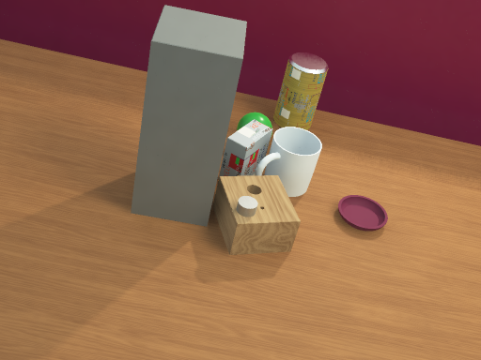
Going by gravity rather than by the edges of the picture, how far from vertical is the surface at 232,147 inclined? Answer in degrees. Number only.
0
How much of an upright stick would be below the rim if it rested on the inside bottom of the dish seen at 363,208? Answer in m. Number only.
0.010
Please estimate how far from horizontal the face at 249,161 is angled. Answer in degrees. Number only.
90
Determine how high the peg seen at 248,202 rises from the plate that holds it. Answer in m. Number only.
0.014
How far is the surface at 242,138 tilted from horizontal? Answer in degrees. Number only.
0
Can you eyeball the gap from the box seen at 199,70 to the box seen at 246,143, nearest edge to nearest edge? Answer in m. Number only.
0.007
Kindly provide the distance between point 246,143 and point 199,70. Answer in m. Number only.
0.197
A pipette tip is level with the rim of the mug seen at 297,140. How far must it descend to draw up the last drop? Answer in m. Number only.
0.074
